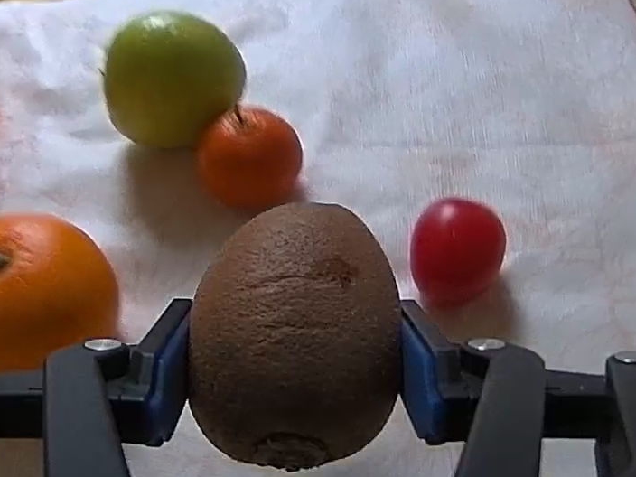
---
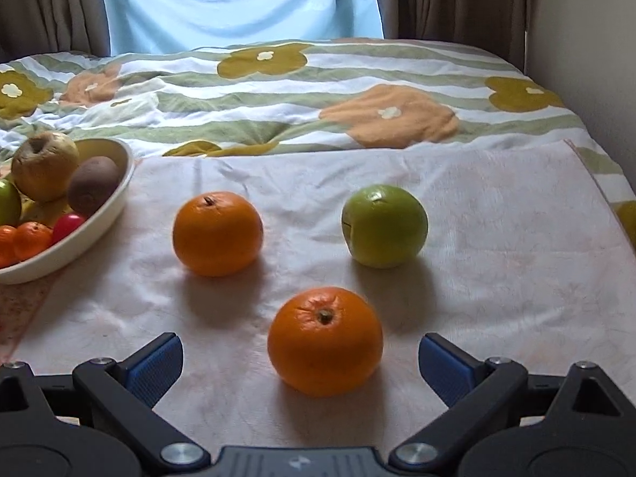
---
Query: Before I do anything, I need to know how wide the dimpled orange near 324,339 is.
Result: roughly 0.057 m
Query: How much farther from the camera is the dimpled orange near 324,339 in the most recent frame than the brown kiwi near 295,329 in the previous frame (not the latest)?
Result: 0.065 m
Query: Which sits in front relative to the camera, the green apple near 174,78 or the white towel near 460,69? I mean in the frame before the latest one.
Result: the green apple
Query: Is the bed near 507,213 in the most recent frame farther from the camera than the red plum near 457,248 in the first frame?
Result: yep
